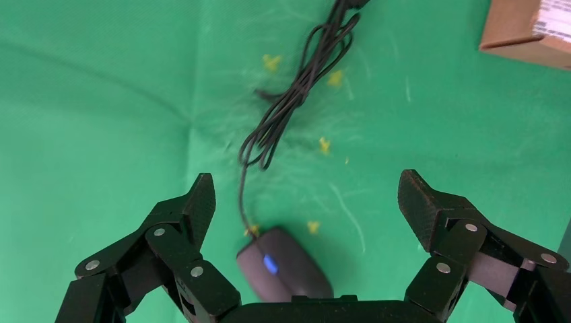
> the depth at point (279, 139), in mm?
238 mm
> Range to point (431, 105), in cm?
27 cm
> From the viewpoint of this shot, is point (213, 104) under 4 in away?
no
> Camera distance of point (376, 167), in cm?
28 cm
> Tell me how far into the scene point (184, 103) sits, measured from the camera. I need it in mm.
223 mm
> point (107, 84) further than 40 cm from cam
no
